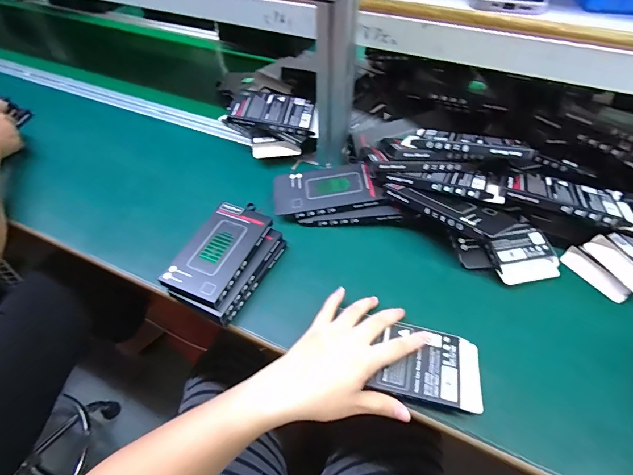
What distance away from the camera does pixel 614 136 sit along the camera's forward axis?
458 mm

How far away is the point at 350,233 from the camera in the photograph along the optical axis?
481 mm

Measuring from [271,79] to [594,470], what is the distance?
0.683 metres

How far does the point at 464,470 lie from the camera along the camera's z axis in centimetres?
83.6

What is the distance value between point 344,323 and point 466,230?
0.172 meters

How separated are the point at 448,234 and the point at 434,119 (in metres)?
0.193

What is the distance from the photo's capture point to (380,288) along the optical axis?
1.453 ft

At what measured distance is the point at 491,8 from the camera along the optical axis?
1.206ft

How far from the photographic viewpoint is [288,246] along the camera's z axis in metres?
0.470

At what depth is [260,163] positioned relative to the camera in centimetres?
56.2

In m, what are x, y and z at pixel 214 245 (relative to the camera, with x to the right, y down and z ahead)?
(-0.124, 0.010, 0.421)

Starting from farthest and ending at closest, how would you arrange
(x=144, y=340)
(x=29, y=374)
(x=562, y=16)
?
1. (x=144, y=340)
2. (x=29, y=374)
3. (x=562, y=16)

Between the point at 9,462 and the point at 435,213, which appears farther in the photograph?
the point at 9,462

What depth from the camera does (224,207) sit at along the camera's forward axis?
0.452 m

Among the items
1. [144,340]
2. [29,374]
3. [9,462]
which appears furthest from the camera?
[144,340]

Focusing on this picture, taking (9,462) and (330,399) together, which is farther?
(9,462)

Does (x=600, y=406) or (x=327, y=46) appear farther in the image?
(x=327, y=46)

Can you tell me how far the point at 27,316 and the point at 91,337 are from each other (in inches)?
5.29

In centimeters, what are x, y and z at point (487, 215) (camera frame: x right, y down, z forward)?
(20.6, -2.7, 41.9)

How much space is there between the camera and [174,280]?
391 millimetres

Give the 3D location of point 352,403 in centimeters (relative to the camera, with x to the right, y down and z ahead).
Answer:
(3.4, 15.4, 32.2)

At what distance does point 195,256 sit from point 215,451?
8.11 inches

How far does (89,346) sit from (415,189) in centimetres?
73.8
